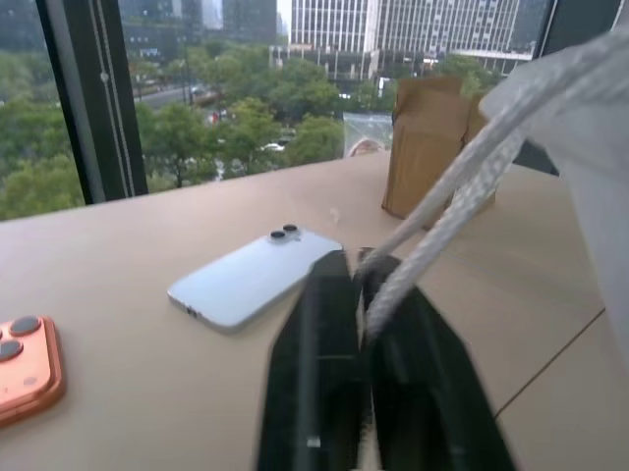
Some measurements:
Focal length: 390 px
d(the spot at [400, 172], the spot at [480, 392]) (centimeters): 37.1
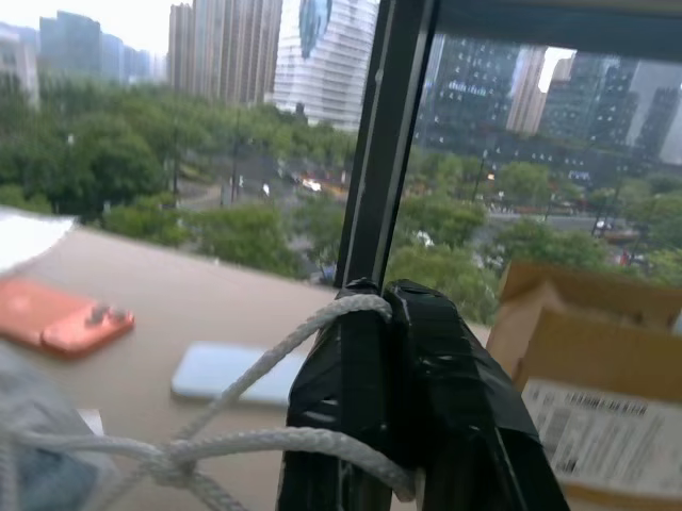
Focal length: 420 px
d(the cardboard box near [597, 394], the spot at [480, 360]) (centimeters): 22.9
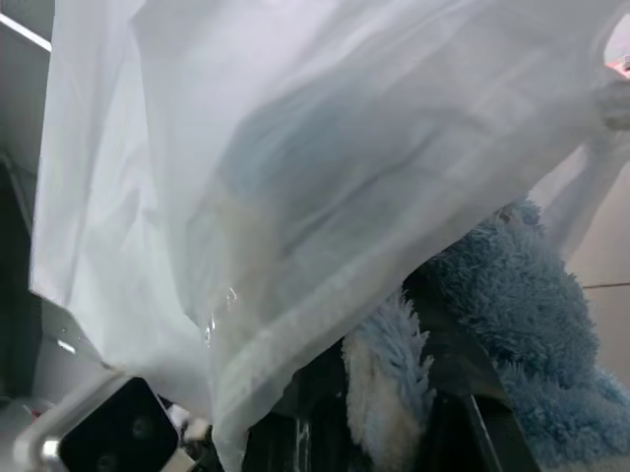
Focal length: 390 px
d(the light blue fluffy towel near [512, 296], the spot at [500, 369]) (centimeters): 1.4
